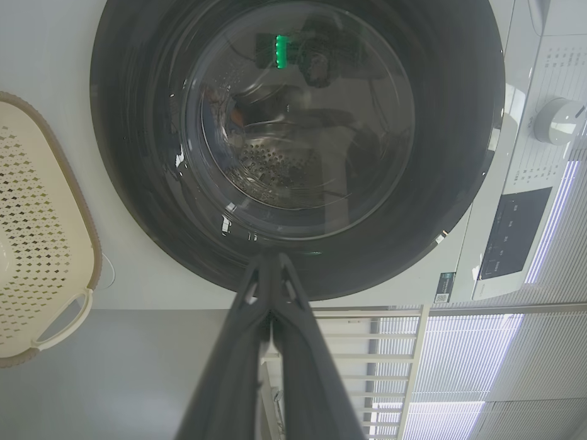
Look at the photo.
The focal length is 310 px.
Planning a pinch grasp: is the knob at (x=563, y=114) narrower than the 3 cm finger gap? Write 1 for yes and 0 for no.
0
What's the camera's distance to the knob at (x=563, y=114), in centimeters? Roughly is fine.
From where the picture was taken, the knob at (x=563, y=114) is about 36 cm away.
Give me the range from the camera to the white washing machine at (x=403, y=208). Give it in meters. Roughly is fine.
In this image, the depth of the white washing machine at (x=403, y=208) is roughly 0.42 m.
